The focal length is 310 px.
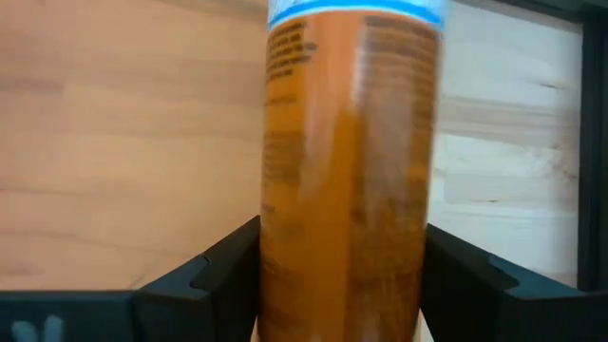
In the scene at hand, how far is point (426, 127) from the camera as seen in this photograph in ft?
0.22

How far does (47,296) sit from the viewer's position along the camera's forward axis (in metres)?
0.04

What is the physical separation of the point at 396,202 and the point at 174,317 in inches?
1.81

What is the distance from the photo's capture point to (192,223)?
15.6cm

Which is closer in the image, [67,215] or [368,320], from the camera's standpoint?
[368,320]

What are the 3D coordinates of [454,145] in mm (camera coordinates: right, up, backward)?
(97, 17, -200)

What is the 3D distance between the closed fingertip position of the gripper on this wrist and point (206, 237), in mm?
79

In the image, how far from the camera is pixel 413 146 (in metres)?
0.07

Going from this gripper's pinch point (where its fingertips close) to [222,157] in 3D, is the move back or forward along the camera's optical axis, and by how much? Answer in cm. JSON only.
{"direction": "forward", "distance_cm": 5.2}

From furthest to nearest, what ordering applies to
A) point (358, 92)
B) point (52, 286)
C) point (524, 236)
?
1. point (524, 236)
2. point (52, 286)
3. point (358, 92)

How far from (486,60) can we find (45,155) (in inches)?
10.37

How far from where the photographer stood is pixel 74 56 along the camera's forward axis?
0.477ft

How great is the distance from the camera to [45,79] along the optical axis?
142 millimetres

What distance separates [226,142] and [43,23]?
99mm

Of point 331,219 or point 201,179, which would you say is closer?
point 331,219

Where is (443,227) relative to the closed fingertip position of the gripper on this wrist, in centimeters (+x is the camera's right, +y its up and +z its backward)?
(7.7, -1.7, -8.6)

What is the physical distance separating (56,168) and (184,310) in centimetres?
13.7

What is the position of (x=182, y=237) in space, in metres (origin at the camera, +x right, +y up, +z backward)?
(-0.062, -0.033, -0.155)

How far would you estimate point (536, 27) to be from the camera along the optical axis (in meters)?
0.22

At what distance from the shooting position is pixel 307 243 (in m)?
0.07

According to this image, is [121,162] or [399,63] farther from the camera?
[121,162]

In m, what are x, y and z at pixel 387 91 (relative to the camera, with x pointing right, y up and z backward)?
(0.016, 0.016, -0.062)

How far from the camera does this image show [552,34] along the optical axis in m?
0.23

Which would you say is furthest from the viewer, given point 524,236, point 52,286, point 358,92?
point 524,236

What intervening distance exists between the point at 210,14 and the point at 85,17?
58mm

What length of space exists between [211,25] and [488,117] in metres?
0.18

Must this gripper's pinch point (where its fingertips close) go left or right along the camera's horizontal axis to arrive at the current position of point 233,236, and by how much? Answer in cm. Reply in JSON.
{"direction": "left", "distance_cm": 3.1}
